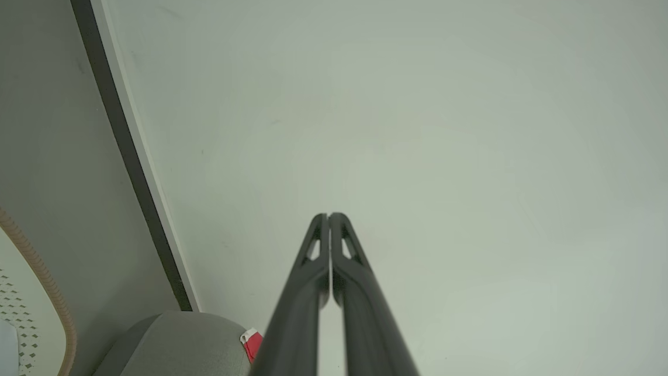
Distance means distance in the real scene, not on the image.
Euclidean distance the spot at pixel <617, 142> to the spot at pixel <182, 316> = 1079 millimetres
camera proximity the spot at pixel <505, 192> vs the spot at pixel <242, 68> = the spot at pixel <242, 68>
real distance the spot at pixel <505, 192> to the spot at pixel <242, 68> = 674 millimetres
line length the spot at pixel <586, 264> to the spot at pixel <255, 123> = 997 millimetres
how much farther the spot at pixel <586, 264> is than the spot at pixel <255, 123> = 189 millimetres
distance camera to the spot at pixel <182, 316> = 633 millimetres
